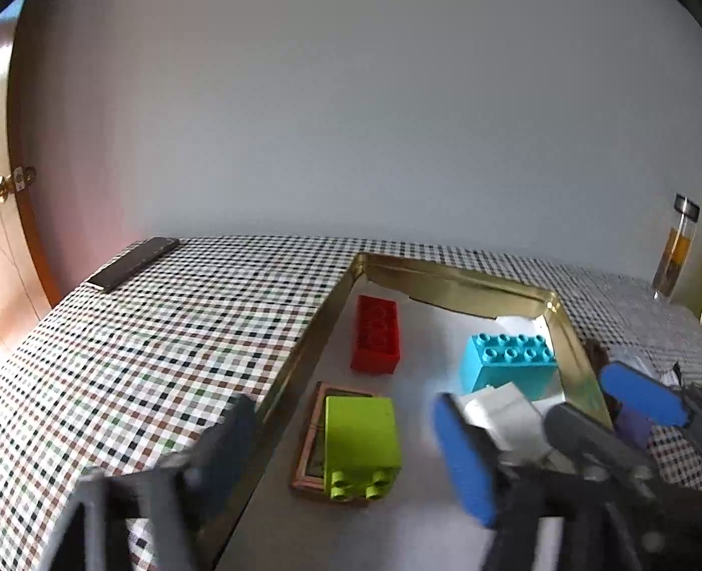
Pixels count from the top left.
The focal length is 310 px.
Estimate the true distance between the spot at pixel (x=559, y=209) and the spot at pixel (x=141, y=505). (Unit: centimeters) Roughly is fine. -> 56 cm.
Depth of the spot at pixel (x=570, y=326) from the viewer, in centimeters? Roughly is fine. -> 19 cm.
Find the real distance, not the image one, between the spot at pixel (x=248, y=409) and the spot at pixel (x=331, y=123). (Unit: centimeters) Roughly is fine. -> 40 cm.
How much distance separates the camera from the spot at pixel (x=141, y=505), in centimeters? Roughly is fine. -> 5 cm.
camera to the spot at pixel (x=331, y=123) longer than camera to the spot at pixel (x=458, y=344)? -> Yes.
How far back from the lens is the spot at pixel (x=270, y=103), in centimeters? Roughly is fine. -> 38 cm.
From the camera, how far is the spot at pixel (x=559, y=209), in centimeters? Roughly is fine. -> 40 cm.
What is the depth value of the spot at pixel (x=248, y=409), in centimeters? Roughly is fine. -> 10 cm.
